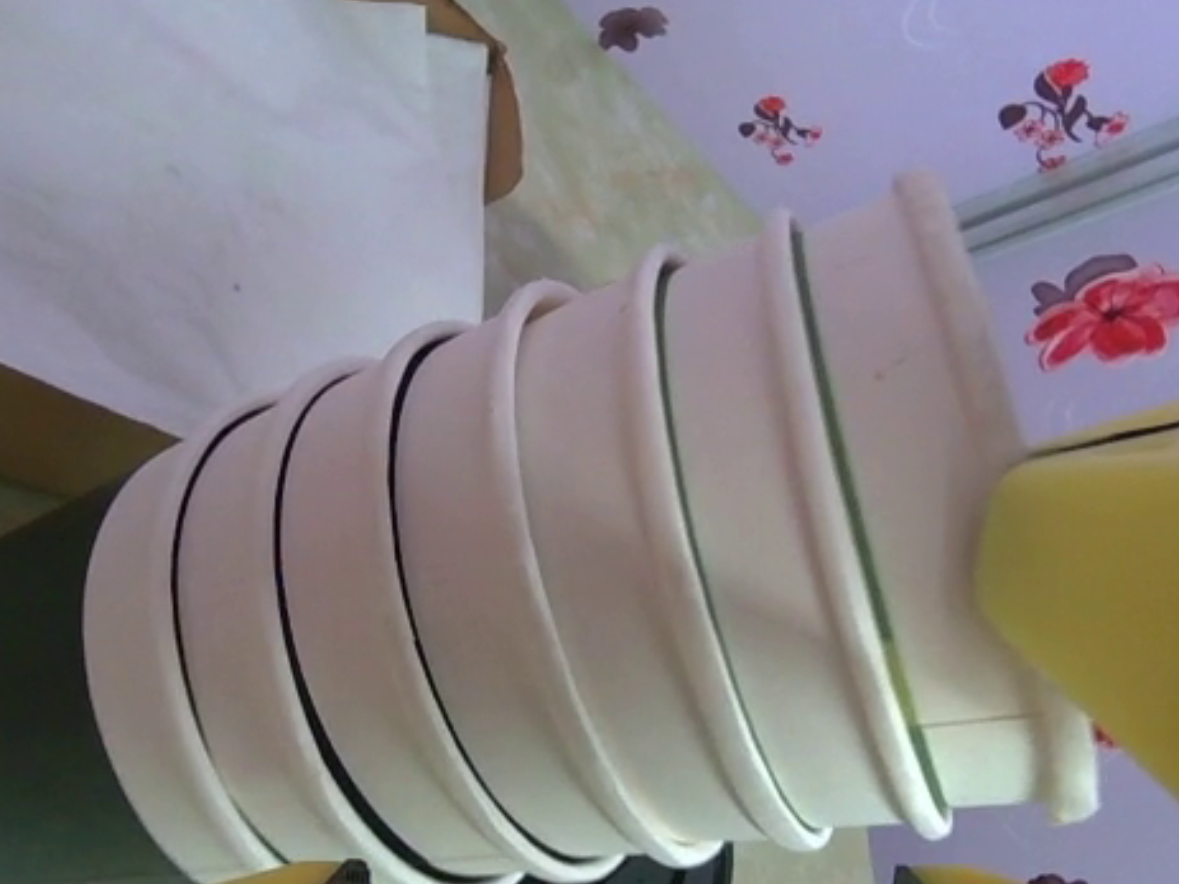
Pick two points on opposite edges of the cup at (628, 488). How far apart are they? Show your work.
Real size ≈ 6.9 cm
Edge pixels: (579, 296), (719, 836)
Size in pixels = √((719 - 579)² + (836 - 296)²) = 558 px
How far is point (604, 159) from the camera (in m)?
0.567
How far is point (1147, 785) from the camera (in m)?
0.643
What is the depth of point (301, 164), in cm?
30.9
